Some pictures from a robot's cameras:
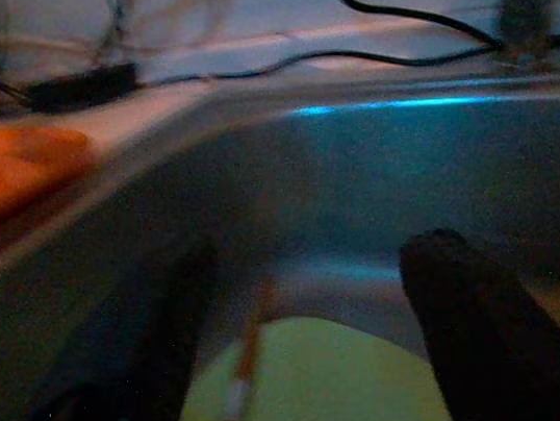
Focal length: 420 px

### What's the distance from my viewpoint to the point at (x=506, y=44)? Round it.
About 11 inches.

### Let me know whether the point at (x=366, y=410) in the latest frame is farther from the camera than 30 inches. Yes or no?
No.

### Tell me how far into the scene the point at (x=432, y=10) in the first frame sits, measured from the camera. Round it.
About 13 inches from the camera.

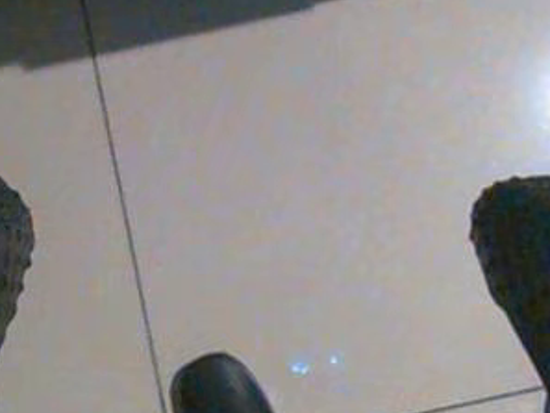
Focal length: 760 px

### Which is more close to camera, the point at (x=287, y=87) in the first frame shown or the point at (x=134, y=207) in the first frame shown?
Looks like the point at (x=134, y=207) in the first frame shown.

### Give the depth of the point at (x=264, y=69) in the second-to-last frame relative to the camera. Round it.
Estimated at 17 inches.

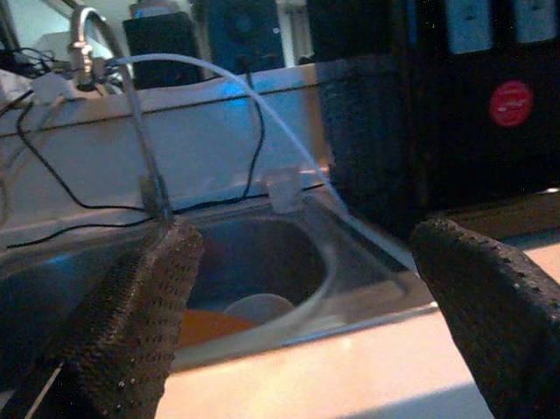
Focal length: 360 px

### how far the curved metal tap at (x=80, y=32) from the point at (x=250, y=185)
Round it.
Somewhere around 15 inches.

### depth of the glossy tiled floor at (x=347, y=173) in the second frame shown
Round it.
Close to 27 inches.

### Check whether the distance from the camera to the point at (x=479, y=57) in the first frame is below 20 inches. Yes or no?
Yes.

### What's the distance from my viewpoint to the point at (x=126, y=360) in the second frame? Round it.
26 inches from the camera.

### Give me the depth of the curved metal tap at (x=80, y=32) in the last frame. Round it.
That's 16 inches.

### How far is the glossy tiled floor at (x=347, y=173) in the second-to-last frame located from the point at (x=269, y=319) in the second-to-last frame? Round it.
About 6 inches.

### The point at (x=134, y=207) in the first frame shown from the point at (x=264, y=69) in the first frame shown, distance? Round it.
About 9 inches apart.

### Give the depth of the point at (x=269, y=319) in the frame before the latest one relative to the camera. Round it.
That's 26 inches.

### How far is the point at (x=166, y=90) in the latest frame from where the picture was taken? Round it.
Around 24 inches.

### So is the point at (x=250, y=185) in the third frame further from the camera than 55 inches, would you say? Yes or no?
No.

